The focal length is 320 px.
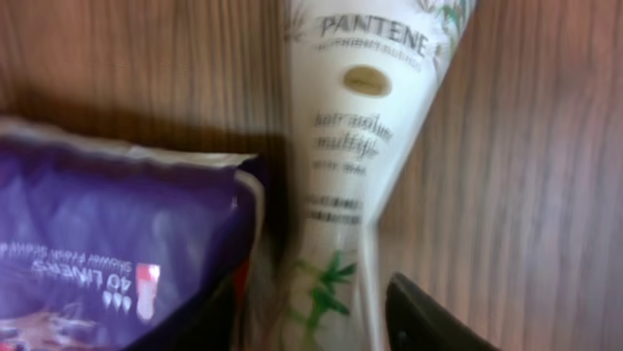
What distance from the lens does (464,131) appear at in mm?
129

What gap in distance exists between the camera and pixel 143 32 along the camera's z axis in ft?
0.431

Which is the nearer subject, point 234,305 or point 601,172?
point 234,305

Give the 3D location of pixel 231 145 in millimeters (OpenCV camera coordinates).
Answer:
(-33, -12, 135)

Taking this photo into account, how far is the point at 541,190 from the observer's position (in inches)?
5.12

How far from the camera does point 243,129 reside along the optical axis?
0.134 meters

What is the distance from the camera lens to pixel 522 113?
0.126m

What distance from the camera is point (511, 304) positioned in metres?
0.141

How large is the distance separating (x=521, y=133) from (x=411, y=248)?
65 mm

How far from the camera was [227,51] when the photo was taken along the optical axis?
0.426 feet

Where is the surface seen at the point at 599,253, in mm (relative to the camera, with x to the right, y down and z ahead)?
(123, 34, 133)

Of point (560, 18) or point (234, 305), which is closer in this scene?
point (234, 305)

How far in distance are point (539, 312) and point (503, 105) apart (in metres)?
0.094

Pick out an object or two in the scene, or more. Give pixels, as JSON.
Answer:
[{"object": "tube", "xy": [361, 166]}, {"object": "purple pack", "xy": [117, 245]}]

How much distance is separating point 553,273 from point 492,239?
0.031 metres

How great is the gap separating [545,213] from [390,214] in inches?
2.53

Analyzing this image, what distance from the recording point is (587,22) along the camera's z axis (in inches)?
4.67
